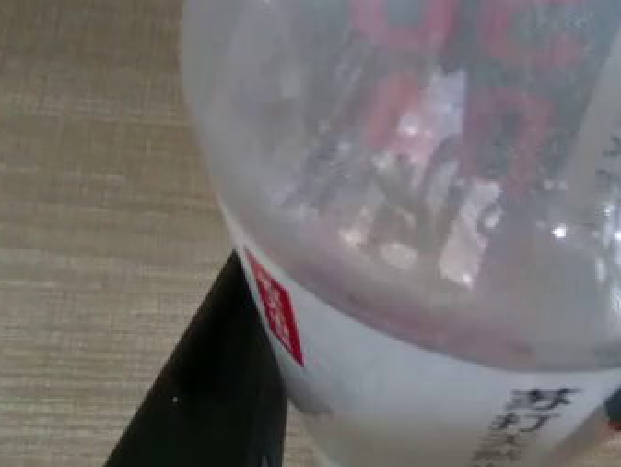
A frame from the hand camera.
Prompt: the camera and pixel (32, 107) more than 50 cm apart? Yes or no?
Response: No.

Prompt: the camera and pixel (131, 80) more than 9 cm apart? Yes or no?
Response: Yes.

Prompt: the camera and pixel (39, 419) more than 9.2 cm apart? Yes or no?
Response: Yes.

